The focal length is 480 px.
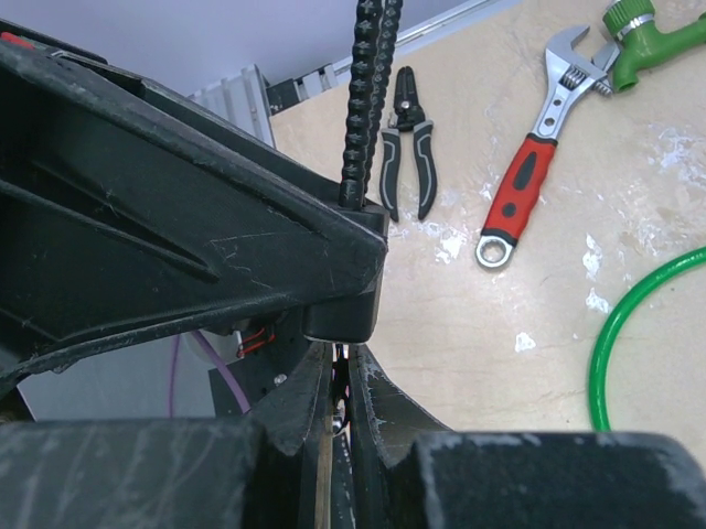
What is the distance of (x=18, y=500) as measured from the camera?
2.9 cm

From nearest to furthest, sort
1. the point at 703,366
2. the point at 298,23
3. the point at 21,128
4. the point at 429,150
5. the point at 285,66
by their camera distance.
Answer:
1. the point at 21,128
2. the point at 703,366
3. the point at 429,150
4. the point at 298,23
5. the point at 285,66

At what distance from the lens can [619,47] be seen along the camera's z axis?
1.476ft

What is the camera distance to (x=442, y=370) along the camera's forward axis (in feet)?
1.42

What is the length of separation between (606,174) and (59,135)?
0.45 m

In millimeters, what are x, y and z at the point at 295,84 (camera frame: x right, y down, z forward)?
(-73, -225, 599)

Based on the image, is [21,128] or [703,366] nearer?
[21,128]

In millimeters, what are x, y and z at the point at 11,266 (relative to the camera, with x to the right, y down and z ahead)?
(-74, 0, 102)

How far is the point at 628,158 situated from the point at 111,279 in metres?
0.46

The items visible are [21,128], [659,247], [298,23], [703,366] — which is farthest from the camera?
[298,23]

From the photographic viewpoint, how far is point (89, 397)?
0.54 meters

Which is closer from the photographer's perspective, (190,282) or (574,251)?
(190,282)

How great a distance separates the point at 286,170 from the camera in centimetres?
13.5

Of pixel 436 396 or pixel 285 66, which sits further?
pixel 285 66

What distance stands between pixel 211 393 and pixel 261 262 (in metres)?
0.43

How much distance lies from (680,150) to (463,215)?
0.19 metres

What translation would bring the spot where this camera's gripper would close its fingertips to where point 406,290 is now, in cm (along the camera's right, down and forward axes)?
(5.5, -0.3, 31.5)

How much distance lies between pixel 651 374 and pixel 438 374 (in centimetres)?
17.0

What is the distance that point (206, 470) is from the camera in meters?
0.03

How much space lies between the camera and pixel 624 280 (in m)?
0.41

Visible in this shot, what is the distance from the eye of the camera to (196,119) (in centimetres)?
13.5

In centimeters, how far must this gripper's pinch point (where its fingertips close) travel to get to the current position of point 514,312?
31.5

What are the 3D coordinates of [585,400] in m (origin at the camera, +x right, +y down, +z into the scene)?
(0.190, 0.112, 0.391)

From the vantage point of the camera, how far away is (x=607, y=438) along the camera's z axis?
33 millimetres

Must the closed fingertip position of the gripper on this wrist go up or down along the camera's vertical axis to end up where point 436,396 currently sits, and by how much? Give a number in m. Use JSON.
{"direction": "down", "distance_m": 0.090}

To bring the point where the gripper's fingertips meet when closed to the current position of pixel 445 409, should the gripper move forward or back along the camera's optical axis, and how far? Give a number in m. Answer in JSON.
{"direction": "forward", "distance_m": 0.276}

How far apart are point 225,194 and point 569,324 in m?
0.38
